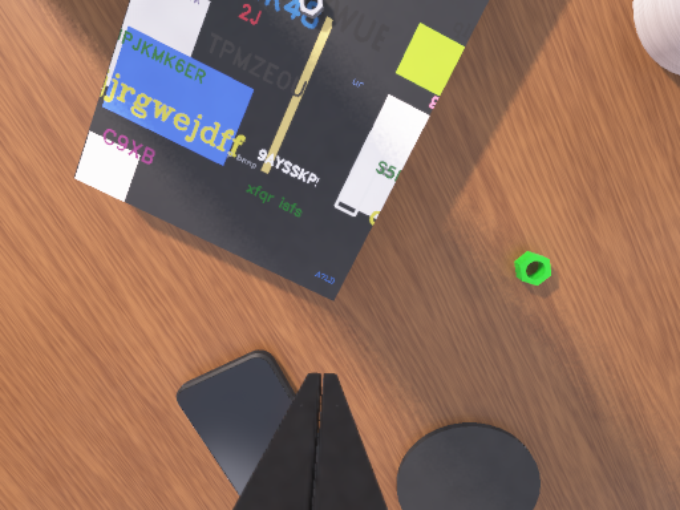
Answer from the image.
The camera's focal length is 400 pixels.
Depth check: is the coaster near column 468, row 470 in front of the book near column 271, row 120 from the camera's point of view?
Nope.
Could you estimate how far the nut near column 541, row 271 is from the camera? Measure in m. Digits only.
0.224
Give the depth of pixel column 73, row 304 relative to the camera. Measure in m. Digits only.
0.244
